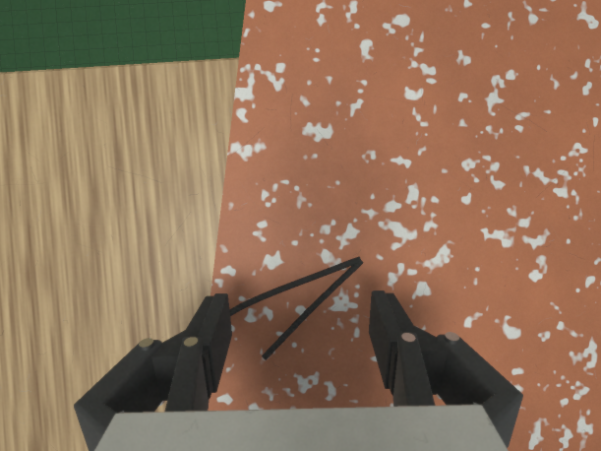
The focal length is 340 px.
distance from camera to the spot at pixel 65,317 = 7 inches
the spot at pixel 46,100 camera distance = 7 inches
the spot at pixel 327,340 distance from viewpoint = 7 inches
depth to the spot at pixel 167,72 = 7 inches
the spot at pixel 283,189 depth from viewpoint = 7 inches
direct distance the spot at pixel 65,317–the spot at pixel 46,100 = 5 inches
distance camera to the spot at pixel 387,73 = 8 inches
